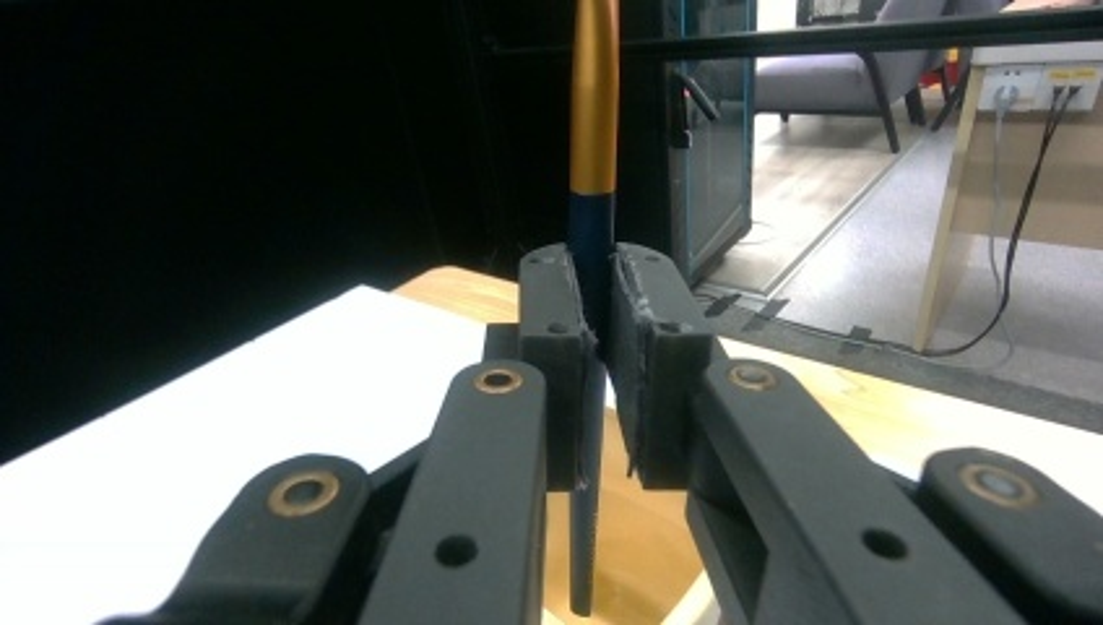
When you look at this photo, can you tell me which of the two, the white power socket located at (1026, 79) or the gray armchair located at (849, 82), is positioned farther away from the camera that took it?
gray armchair
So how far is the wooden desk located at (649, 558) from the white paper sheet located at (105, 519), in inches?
13.4
